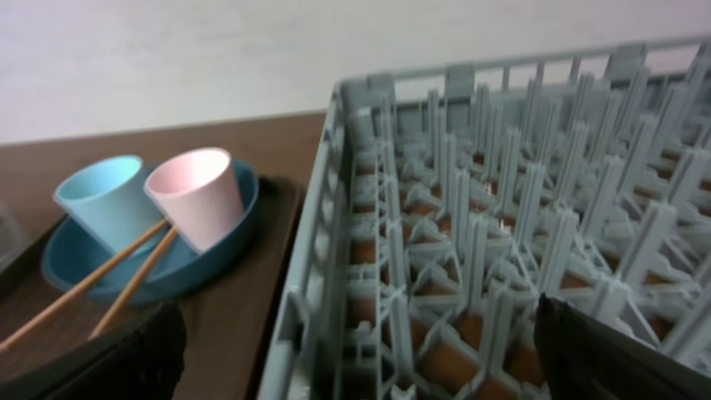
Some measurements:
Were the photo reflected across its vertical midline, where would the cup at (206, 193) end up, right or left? right
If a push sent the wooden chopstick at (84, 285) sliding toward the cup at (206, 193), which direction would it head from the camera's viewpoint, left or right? right
